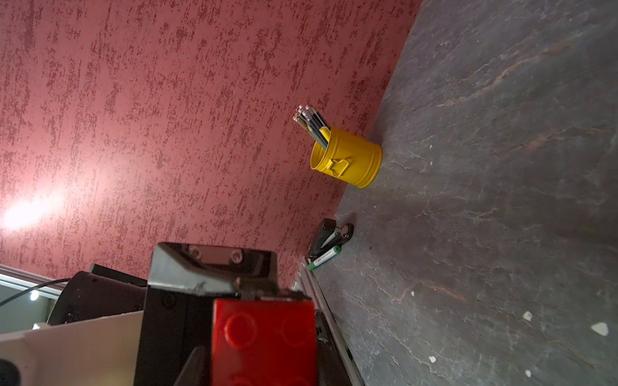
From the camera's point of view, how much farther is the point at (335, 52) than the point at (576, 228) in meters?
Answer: 0.433 m
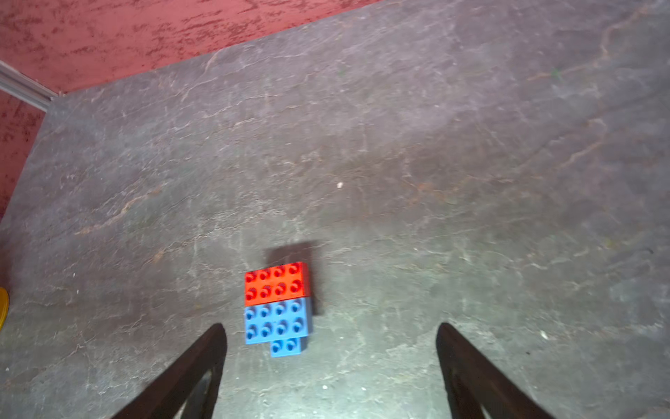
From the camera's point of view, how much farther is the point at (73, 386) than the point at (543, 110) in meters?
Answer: 0.046 m
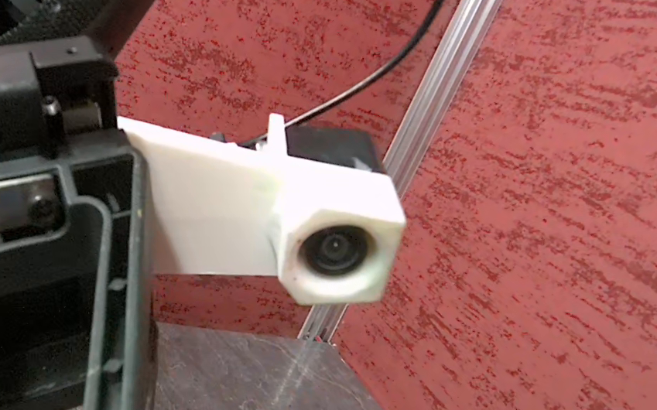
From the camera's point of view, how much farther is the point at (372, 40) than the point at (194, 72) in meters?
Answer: 0.105 m
